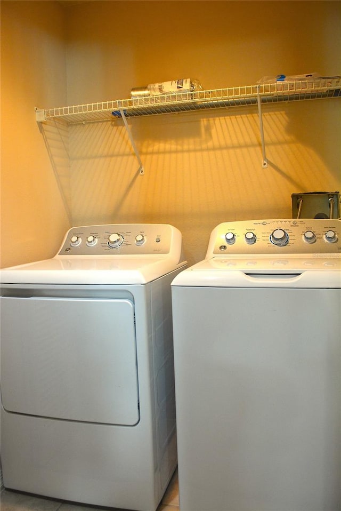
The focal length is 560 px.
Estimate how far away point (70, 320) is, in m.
2.353
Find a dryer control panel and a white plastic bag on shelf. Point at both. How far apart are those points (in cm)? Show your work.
Dryer control panel: pixel (120, 239), depth ≈ 285.1 cm
White plastic bag on shelf: pixel (289, 78), depth ≈ 269.9 cm
Offset in the image plane ≈ 113.1 cm
Depth offset = 285.1 - 269.9 = 15.2 cm
Straight-line distance = √(offset in the image plane² + depth offset²) = √(113.1² + 15.2²) = 114.1 cm
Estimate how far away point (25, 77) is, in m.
2.827
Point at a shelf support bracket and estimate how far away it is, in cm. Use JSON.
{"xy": [261, 128], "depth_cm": 285.3}
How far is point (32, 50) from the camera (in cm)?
288.4
